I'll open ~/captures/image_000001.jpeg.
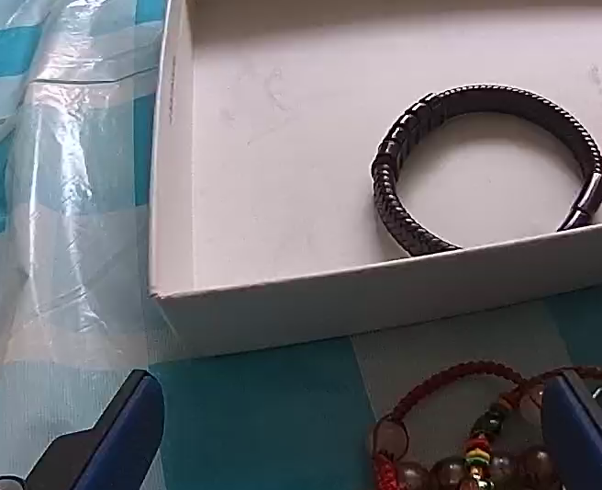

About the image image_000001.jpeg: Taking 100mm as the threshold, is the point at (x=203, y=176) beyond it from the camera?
Yes.
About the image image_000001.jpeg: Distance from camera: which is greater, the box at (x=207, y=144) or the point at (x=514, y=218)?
The box at (x=207, y=144).
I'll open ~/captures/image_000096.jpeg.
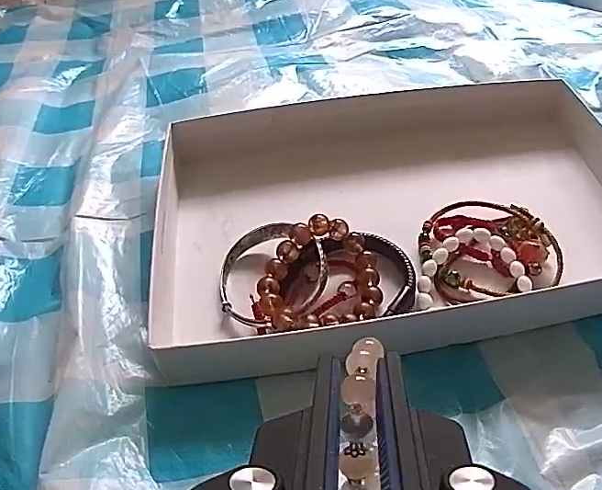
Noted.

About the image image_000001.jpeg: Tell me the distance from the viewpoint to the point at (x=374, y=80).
210mm.
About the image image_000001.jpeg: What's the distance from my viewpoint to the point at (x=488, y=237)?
167mm.
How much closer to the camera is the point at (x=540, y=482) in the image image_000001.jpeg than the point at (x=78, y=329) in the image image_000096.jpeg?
163mm.
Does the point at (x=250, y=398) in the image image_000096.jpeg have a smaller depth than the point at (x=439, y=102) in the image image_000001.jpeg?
No.
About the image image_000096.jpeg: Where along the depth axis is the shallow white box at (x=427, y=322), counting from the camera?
259mm.
